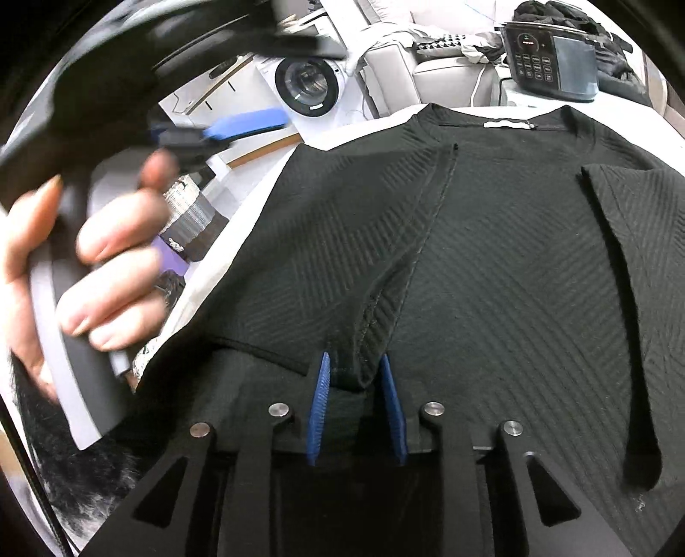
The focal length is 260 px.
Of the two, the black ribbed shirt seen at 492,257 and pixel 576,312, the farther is the black ribbed shirt seen at 492,257.
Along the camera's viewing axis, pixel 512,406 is 88 millimeters out.
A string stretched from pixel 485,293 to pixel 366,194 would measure 127 millimeters.
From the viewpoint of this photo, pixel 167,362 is 154 millimeters away.
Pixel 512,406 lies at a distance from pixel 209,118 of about 3024 millimeters.
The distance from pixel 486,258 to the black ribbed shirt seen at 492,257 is 4 millimeters.
